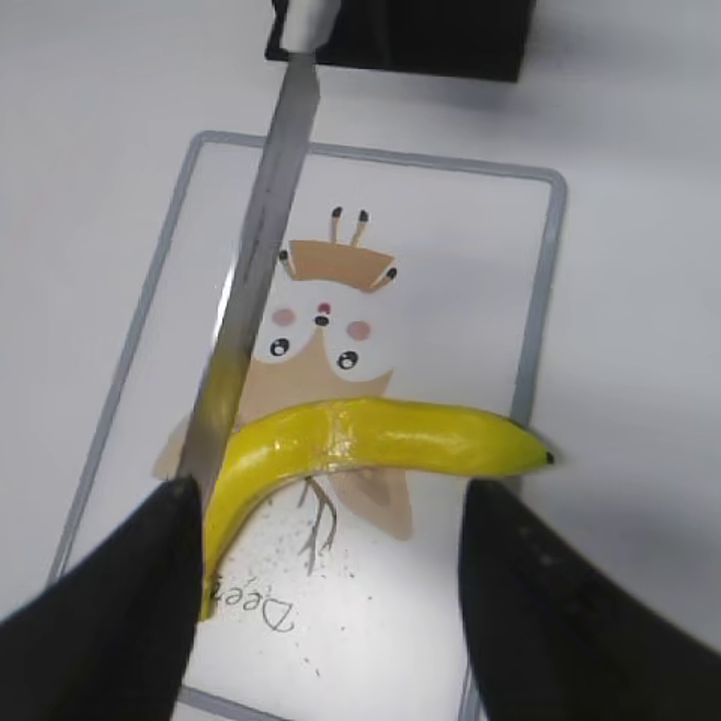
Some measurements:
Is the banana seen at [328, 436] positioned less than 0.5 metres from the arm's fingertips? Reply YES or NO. YES
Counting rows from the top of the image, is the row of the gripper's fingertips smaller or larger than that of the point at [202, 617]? smaller
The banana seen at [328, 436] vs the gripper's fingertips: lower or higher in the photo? higher
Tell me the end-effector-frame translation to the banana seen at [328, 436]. 0.002 metres to the right, then 0.093 metres down, then 0.209 metres forward
